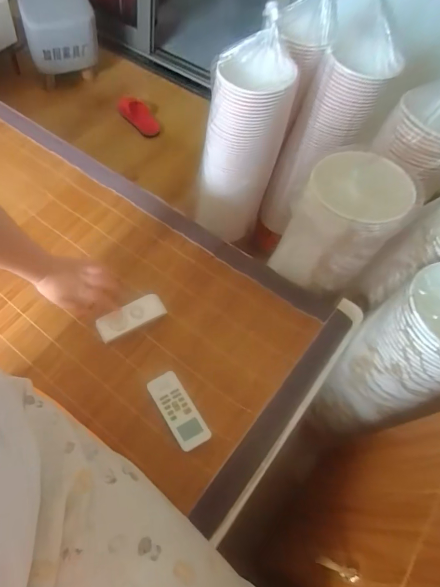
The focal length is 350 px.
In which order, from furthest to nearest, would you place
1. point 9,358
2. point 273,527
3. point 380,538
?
point 273,527
point 9,358
point 380,538

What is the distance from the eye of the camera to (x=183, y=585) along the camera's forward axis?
0.333 m

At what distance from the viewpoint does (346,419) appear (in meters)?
0.807

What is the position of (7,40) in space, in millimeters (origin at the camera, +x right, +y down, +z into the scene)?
(-874, -996, 1437)

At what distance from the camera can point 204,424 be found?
1.844 ft

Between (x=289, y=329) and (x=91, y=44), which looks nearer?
(x=289, y=329)

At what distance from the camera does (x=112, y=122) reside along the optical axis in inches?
62.26

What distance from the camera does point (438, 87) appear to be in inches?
30.29

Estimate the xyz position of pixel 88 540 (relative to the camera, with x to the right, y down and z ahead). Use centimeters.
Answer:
(-13.8, 26.3, 31.9)

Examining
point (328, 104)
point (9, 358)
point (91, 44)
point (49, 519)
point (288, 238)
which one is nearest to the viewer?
point (49, 519)

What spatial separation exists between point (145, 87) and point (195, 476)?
1.693 meters

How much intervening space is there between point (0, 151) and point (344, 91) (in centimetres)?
79.7

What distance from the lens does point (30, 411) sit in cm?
38.6

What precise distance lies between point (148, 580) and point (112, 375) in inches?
13.24

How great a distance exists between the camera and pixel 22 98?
168.9 centimetres

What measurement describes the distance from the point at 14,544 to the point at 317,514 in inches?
30.65

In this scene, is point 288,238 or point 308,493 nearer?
point 288,238

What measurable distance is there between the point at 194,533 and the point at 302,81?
0.959 meters

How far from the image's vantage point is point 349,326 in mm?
723

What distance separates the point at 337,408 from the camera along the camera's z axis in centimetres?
78.4

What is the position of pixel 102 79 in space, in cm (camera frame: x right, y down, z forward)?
(-57.0, -95.1, 170.8)

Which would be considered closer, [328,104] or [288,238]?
[288,238]

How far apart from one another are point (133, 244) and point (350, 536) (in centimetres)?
61.8
